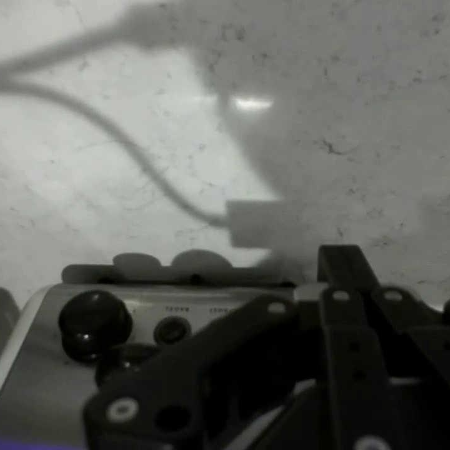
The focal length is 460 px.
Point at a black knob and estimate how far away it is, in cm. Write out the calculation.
Pixel: (94, 320)
Edge pixels: (62, 341), (123, 304)
Apparent span = √((123 - 62)² + (341 - 304)²) = 71 px
Real span ≈ 2.8 cm
Distance from the camera = focal length × real span / apparent span = 460 × 2.8 / 71 = 18.1 cm
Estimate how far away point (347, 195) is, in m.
0.20
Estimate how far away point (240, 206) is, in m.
0.21
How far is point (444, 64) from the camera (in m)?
0.16
